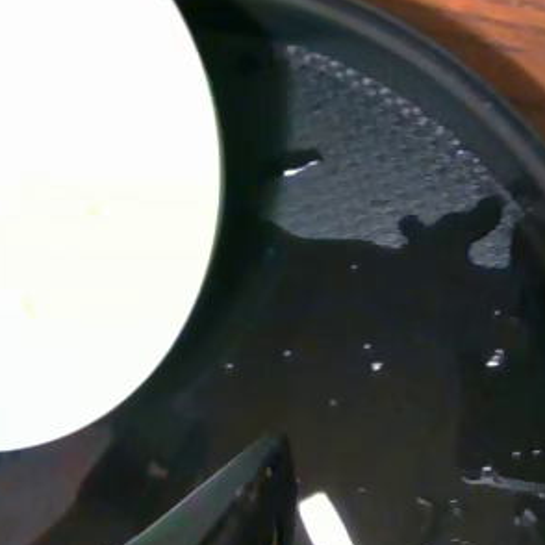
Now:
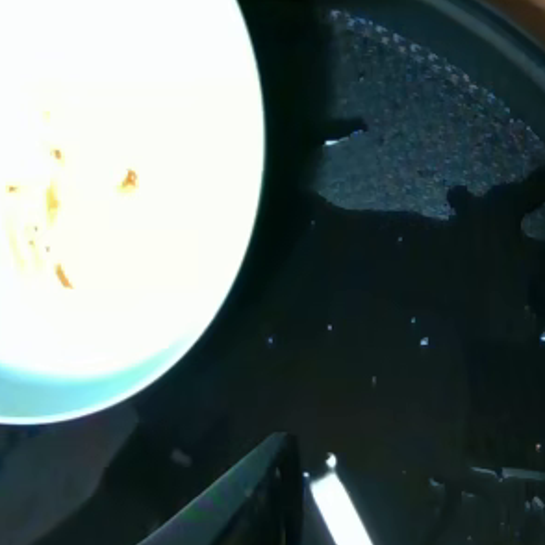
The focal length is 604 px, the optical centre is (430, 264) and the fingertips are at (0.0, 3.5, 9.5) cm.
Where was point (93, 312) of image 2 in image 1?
[62, 339]
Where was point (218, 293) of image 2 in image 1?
[177, 321]
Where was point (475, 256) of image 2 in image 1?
[426, 283]
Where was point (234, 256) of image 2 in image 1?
[194, 278]
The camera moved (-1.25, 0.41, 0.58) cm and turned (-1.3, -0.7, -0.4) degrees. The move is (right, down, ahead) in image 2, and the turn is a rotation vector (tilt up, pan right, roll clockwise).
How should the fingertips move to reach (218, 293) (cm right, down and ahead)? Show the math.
In image 1: (177, 321)
Lens distortion: small
Corrected for the turn = (177, 321) rotated by (1.3, 0.7, 0.4) degrees = (186, 305)
Disparity in x = 186 - 218 = -32 px
Pixels from centre = 186 - 430 = -244 px
Depth = (focal length * move right - pixels from centre * move ahead) / disparity = (604 * (-1.25) - (-244) * 0.58) / (-32) = (-755 - (-141.52)) / (-32) = -613.48 / (-32) = 19.2 cm
Right of the camera = (x - centre x) * depth / focal length = (218 - 430) * 19.2 / 604 = -6.7 cm
Down from the camera = (y - centre y) * depth / focal length = (293 - 264) * 19.2 / 604 = 0.9 cm
From the fingertips = (right, down, depth) - fingertips = (-6.7, 0.9, 19.2) - (0.0, 3.5, 9.5) = (-6.7, -2.6, 9.7) cm
Would closing now pinch that exact spot? no
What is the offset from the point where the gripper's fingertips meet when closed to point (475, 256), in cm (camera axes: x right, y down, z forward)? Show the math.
In image 1: (426, 283)
Lens distortion: small
Corrected for the turn = (426, 283) rotated by (1.3, 0.7, 0.4) degrees = (433, 269)
Disparity in x = 433 - 475 = -42 px
Pixels from centre = 433 - 430 = 3 px
Depth = (focal length * move right - pixels from centre * move ahead) / disparity = (604 * (-1.25) - 3 * 0.58) / (-42) = (-755 - 1.74) / (-42) = -756.74 / (-42) = 18.0 cm
Right of the camera = (x - centre x) * depth / focal length = (475 - 430) * 18.0 / 604 = 1.3 cm
Down from the camera = (y - centre y) * depth / focal length = (256 - 264) * 18.0 / 604 = -0.2 cm
From the fingertips = (right, down, depth) - fingertips = (1.3, -0.2, 18.0) - (0.0, 3.5, 9.5) = (1.3, -3.7, 8.5) cm
Would closing now pinch that exact spot? no
